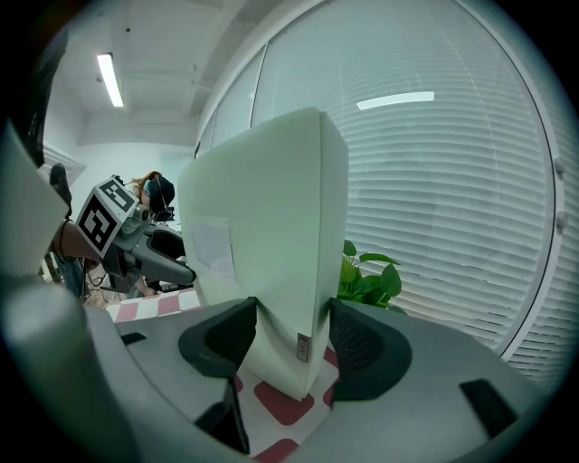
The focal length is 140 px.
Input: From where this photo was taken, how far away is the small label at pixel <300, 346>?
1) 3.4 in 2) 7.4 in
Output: 1
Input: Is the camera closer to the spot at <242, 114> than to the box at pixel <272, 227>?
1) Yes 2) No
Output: 2
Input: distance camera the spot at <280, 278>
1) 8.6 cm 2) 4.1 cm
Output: 1
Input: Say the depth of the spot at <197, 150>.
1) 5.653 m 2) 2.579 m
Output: 2
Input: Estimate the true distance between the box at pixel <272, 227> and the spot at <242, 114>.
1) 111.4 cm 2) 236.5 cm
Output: 1
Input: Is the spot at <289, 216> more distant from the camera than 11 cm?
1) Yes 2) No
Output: 2
